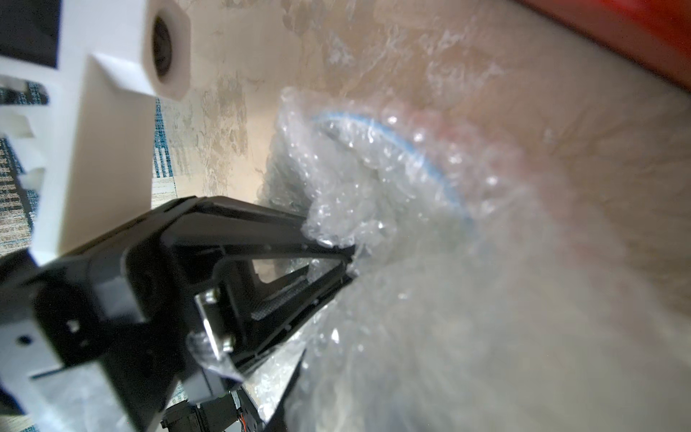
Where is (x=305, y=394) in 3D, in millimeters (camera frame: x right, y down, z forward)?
(-10, 49, 70)

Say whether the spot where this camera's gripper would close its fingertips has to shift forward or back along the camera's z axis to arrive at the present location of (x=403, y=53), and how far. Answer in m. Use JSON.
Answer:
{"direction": "forward", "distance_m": 0.028}

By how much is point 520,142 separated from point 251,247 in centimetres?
11.4

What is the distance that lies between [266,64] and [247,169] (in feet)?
0.356

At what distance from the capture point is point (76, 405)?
6.8 cm

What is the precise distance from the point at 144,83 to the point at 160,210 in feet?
0.154

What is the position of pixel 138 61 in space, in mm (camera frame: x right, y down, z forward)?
(-64, -45, 76)

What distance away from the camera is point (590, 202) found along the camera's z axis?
0.085 metres

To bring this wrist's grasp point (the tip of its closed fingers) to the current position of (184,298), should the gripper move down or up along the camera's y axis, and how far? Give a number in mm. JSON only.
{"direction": "up", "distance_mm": 22}

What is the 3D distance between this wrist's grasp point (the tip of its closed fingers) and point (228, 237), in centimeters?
6.1

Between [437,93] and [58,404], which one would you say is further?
[437,93]

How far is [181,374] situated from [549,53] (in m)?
0.176

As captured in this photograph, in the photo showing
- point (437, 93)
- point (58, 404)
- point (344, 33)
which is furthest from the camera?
point (344, 33)

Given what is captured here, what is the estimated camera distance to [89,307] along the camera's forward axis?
0.220 feet

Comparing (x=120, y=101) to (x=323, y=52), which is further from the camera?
(x=323, y=52)

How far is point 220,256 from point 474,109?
12.0 cm

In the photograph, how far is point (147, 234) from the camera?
0.079 meters

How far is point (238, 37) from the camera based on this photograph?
23.9cm

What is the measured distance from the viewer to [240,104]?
260 millimetres

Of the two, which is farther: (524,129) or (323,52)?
(323,52)

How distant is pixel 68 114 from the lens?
2.88 inches

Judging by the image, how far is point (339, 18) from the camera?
0.147m

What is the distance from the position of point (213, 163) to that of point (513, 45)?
0.369 meters

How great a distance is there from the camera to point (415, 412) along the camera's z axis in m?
0.060

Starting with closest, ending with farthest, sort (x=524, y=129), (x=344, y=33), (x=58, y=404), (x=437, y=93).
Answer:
1. (x=58, y=404)
2. (x=524, y=129)
3. (x=437, y=93)
4. (x=344, y=33)

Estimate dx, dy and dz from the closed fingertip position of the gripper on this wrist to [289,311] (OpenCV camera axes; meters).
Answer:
(-0.024, -0.009, 0.016)

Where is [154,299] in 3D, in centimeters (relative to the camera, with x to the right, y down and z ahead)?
(-5.8, 2.5, 7.5)
